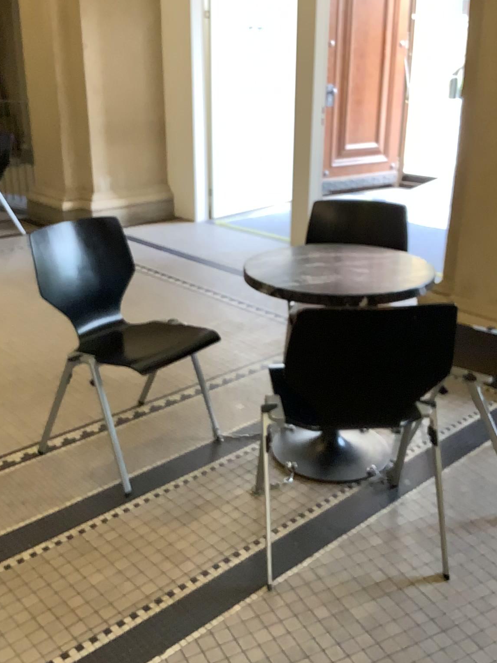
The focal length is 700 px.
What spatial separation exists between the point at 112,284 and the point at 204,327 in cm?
114

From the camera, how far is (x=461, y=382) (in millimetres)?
3033

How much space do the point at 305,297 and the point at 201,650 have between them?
95 centimetres

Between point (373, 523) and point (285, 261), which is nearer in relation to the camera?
point (373, 523)

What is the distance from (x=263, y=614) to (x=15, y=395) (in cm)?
166

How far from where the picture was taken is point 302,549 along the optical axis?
6.96 feet

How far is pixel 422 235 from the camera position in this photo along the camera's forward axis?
10.9 feet

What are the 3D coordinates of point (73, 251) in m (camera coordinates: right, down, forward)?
(-0.64, -0.29, 2.54)

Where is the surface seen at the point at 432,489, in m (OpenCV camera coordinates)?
(0.61, 0.52, 2.34)

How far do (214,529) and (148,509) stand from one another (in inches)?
9.6

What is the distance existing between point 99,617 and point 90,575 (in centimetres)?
18

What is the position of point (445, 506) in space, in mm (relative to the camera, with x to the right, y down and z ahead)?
(642, 569, 2302)

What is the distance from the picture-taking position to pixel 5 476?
2.46m

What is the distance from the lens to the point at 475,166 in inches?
127

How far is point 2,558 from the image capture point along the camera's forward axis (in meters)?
2.07

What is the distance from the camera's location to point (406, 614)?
1862 millimetres

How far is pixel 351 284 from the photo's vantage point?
7.17 ft

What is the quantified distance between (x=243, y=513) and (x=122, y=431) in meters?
0.69

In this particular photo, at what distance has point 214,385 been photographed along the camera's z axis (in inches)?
123
